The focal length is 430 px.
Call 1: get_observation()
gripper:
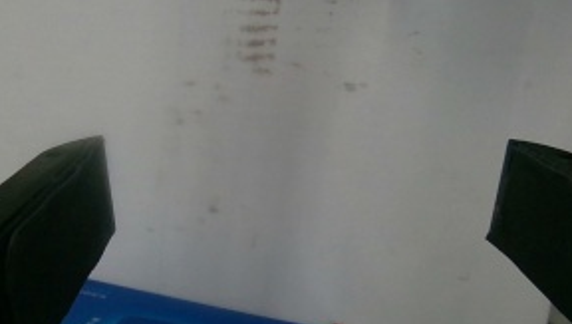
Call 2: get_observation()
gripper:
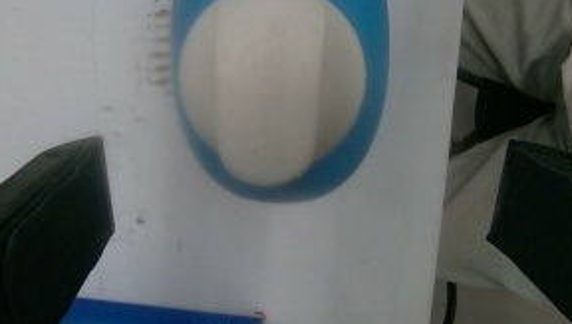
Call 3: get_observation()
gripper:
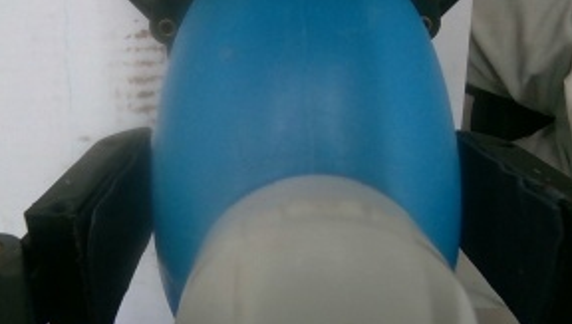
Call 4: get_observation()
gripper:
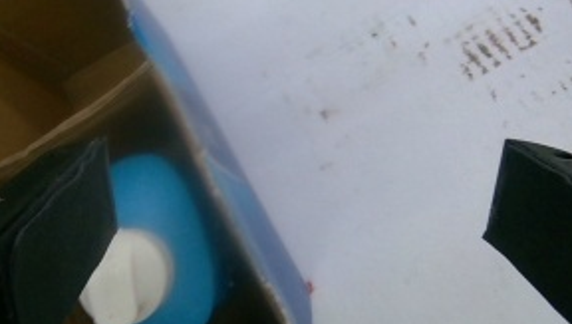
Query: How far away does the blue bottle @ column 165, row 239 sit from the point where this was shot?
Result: 16.6 cm
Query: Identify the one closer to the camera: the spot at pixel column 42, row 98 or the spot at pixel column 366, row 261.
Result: the spot at pixel column 42, row 98
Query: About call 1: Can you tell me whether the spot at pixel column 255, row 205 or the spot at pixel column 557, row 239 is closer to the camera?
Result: the spot at pixel column 557, row 239
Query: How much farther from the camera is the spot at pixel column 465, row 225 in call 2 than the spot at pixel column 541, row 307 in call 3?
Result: 42.0 cm
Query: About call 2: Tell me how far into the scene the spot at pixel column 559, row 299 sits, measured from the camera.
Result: 8.1 cm
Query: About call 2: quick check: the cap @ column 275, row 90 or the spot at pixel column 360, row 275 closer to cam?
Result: the cap @ column 275, row 90
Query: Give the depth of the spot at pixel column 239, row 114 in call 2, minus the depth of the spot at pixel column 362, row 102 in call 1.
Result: -24.7 cm
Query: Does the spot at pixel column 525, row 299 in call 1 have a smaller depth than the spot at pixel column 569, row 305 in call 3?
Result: no
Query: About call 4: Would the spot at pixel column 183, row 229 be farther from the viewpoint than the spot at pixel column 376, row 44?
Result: no
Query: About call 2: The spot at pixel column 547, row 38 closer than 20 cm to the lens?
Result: no
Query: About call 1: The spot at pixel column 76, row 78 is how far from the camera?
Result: 35.1 cm
